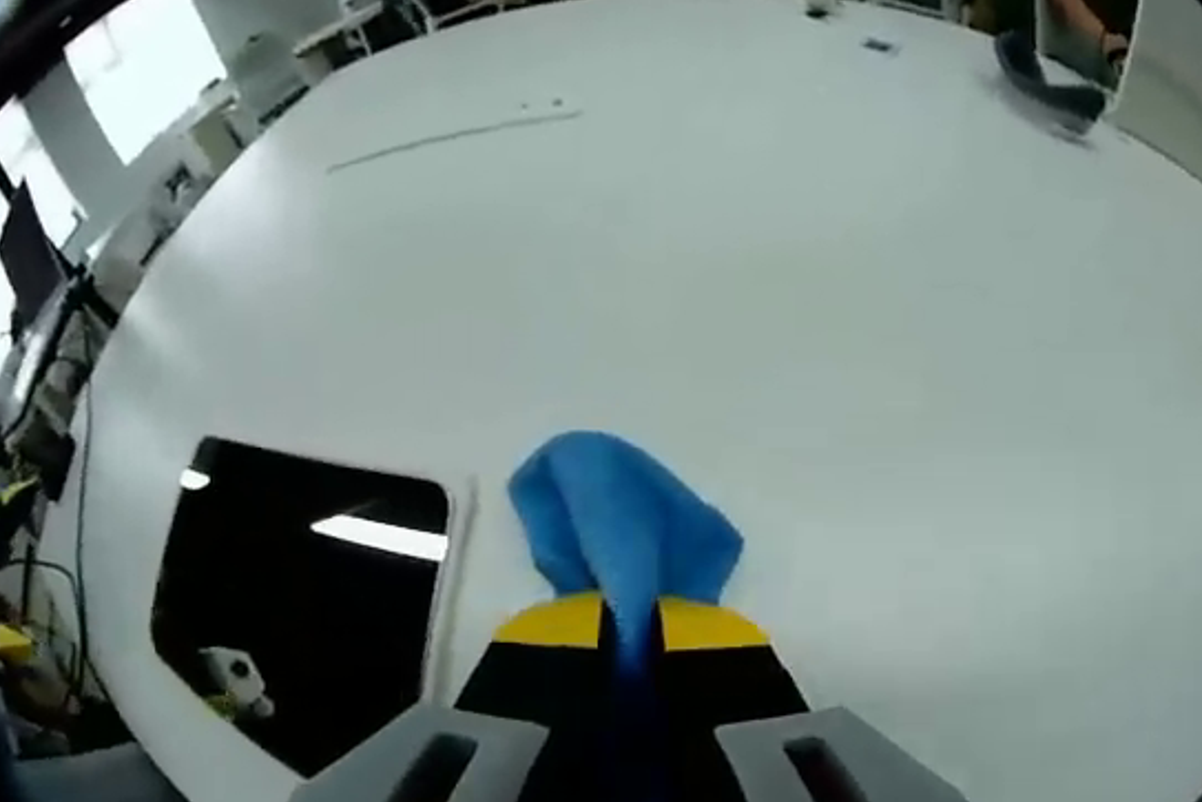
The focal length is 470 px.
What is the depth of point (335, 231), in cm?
33.1
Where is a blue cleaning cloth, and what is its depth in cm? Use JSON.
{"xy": [616, 530], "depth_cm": 10.9}
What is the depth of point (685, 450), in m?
0.183
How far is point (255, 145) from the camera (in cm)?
64.1
